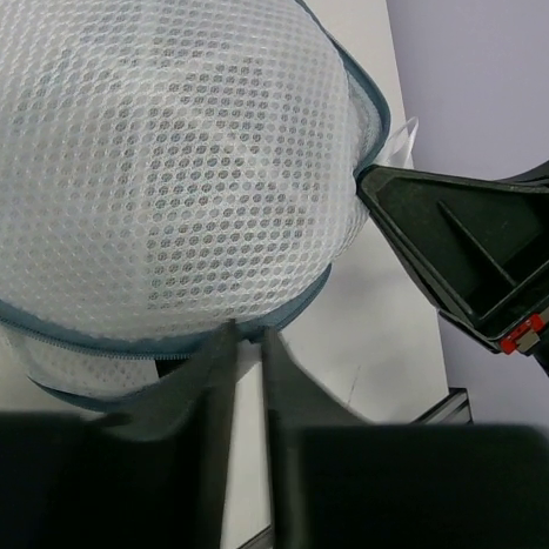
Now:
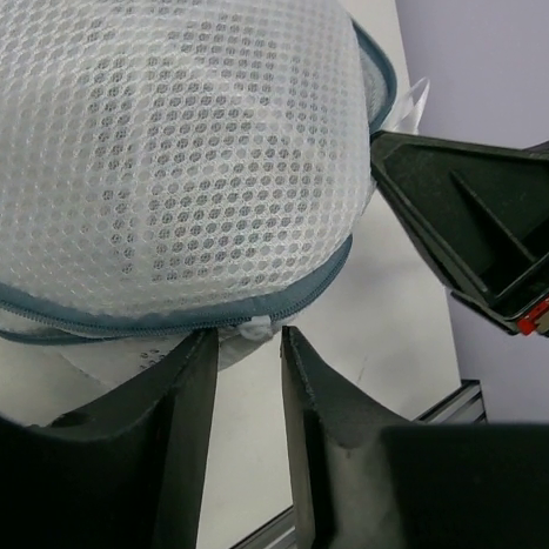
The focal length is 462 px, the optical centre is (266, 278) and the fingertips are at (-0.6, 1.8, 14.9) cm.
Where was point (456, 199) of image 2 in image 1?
[443, 227]
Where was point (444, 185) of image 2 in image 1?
[432, 214]
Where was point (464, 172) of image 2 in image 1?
[451, 202]
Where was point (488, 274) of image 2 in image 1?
[473, 296]
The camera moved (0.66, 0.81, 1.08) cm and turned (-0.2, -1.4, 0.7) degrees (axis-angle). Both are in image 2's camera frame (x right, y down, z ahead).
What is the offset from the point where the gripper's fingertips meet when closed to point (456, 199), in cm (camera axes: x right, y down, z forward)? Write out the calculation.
Same point in image 1: (443, 227)
Lens distortion: small
With the camera's turn undone = (443, 227) rotated by (0.2, 1.4, -0.7) degrees = (455, 223)
Shift in y = 223 − 199 = 24 px
Pixels from centre = 223 − 278 = -55 px
Depth = (focal length × move down − pixels from centre × move ahead) / shift = (462 × 0.81 − (-55) × 1.08) / 24 = (374.22 − (-59.4)) / 24 = 433.62 / 24 = 18.1 cm
Right of the camera = (x − centre x) × depth / focal length = (456 − 266) × 18.1 / 462 = 7.4 cm
Down from the camera = (y − centre y) × depth / focal length = (199 − 278) × 18.1 / 462 = -3.1 cm
From the fingertips = (right, down, depth) − fingertips = (7.4, -3.1, 18.1) − (-0.6, 1.8, 14.9) = (8.0, -4.9, 3.2) cm
Is that point where the fingertips would close? no
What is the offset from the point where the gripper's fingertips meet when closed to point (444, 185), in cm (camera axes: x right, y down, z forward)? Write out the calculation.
Same point in image 1: (432, 214)
Lens distortion: small
With the camera's turn undone = (432, 214) rotated by (0.2, 1.4, -0.7) degrees = (444, 210)
Shift in y = 210 − 185 = 25 px
Pixels from centre = 210 − 278 = -68 px
Depth = (focal length × move down − pixels from centre × move ahead) / shift = (462 × 0.81 − (-68) × 1.08) / 25 = (374.22 − (-73.44)) / 25 = 447.66 / 25 = 17.9 cm
Right of the camera = (x − centre x) × depth / focal length = (444 − 266) × 17.9 / 462 = 6.9 cm
Down from the camera = (y − centre y) × depth / focal length = (185 − 278) × 17.9 / 462 = -3.6 cm
From the fingertips = (right, down, depth) − fingertips = (6.9, -3.6, 17.9) − (-0.6, 1.8, 14.9) = (7.5, -5.4, 3.0) cm
Is that point where the fingertips would close? no
